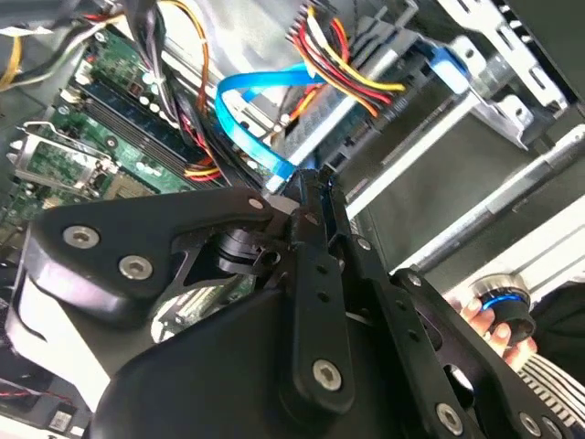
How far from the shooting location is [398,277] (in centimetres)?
11.6

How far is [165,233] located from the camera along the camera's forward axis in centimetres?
8.2

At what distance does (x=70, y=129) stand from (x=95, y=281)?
29.3 centimetres

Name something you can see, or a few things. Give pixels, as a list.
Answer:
- flat blue disk wire [224, 113]

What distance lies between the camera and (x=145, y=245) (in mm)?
75

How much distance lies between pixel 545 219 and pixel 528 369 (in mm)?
680

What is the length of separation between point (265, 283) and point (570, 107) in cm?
14.2

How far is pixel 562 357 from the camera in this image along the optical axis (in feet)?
2.326

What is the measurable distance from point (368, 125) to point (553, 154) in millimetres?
81

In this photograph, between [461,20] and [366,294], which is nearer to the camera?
[366,294]

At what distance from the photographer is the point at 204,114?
0.830 feet

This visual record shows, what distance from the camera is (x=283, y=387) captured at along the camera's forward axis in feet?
0.202

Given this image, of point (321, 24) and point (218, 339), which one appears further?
point (321, 24)

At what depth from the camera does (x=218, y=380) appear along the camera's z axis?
0.197 ft

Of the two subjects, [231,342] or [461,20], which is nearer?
[231,342]

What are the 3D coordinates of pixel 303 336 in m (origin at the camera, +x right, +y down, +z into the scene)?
(0.002, 0.022, 0.068)

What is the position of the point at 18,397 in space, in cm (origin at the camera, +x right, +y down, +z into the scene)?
(-20.8, 13.7, 27.4)

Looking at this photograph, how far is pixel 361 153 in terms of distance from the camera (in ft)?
0.571
